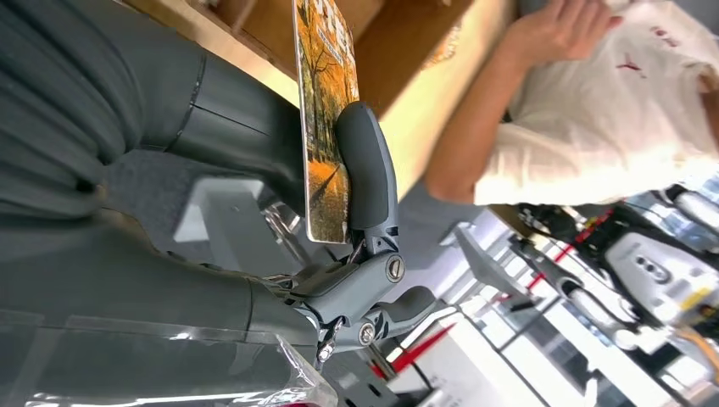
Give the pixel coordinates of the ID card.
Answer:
(324,110)

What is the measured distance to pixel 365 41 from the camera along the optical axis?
0.308 meters

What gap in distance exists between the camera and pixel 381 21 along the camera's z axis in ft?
0.994
